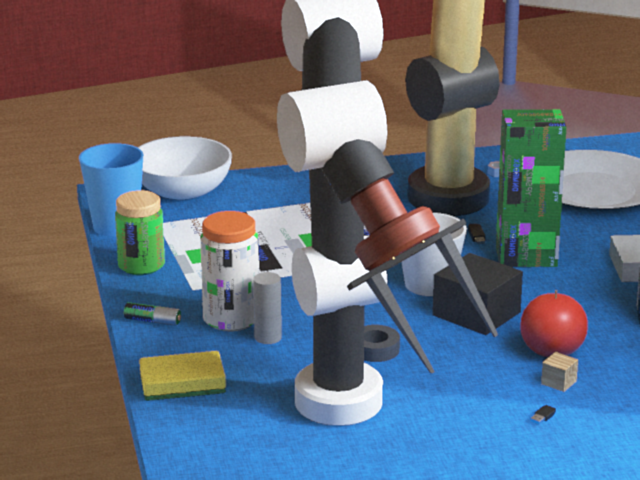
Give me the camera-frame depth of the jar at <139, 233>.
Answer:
~2.27 metres
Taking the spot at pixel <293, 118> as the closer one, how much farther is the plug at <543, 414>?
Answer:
~0.32 metres
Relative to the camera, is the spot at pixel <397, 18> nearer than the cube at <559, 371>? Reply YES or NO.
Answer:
NO
